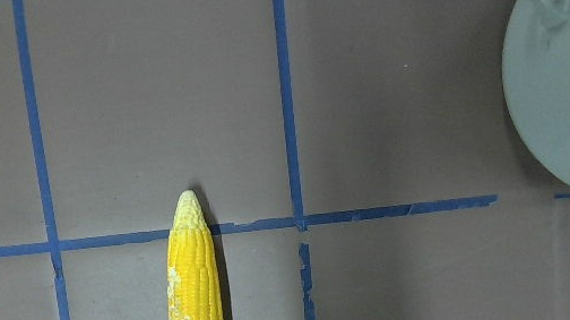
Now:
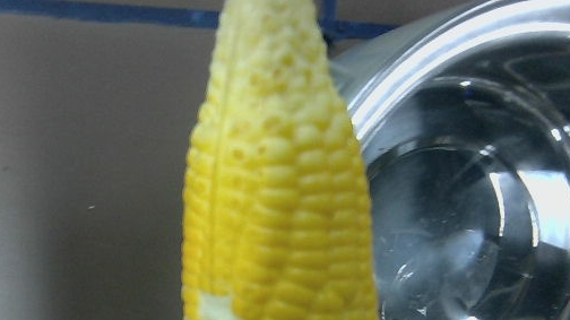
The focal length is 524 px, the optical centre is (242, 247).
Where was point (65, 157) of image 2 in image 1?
[387, 34]
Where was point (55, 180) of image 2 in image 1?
[382, 50]
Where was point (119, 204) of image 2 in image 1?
[423, 61]
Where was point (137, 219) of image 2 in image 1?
[435, 70]
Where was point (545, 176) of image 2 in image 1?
out of view
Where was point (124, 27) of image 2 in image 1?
out of view
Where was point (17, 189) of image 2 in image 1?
[359, 59]
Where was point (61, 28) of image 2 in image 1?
out of view
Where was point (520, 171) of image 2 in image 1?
out of view
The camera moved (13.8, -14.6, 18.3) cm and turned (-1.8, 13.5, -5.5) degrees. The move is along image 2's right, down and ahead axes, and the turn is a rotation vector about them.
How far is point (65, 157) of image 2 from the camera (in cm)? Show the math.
In image 1: (387, 34)
Lens distortion: small
Corrected for the turn = (387, 34) rotated by (1.8, -13.5, 5.5) degrees = (281, 32)
Shift in x = 281 - 65 = 216 px
Pixels from centre = 281 - 242 = 39 px
Depth = (focal length * move right - pixels from centre * move ahead) / shift = (524 * 13.8 - 39 * 18.3) / 216 = (7231.2 - 713.7) / 216 = 6517.5 / 216 = 30.2 cm
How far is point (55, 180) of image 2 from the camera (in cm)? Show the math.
In image 1: (382, 50)
Lens distortion: small
Corrected for the turn = (382, 50) rotated by (1.8, -13.5, 5.5) degrees = (275, 47)
Shift in x = 275 - 55 = 220 px
Pixels from centre = 275 - 242 = 33 px
Depth = (focal length * move right - pixels from centre * move ahead) / shift = (524 * 13.8 - 33 * 18.3) / 220 = (7231.2 - 603.9) / 220 = 6627.3 / 220 = 30.1 cm
